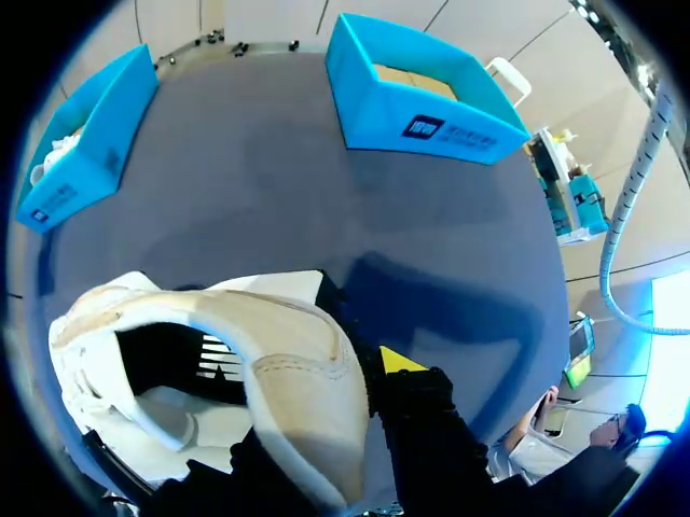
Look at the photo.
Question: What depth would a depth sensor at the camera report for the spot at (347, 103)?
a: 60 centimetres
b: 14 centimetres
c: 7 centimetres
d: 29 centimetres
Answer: d

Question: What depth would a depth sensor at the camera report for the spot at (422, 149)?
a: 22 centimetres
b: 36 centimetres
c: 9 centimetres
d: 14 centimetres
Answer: b

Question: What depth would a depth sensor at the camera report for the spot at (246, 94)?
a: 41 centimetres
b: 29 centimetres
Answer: b

